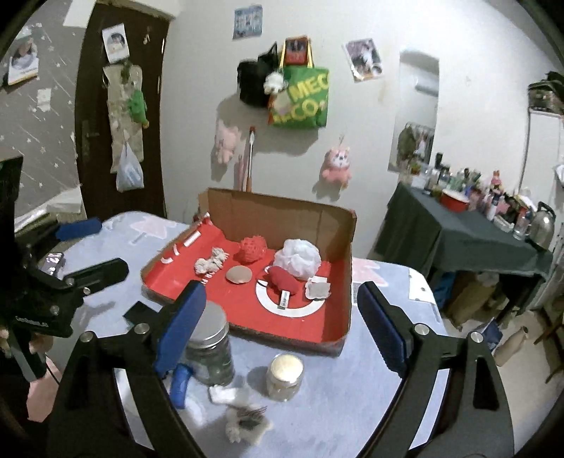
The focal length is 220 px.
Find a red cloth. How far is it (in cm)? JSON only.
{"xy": [281, 277], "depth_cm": 40.1}
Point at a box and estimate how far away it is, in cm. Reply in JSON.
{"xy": [239, 215], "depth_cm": 51.9}
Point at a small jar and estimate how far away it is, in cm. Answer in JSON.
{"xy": [284, 374], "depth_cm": 19.2}
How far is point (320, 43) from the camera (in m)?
0.994
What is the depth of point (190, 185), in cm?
165.6
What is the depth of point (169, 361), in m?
0.063
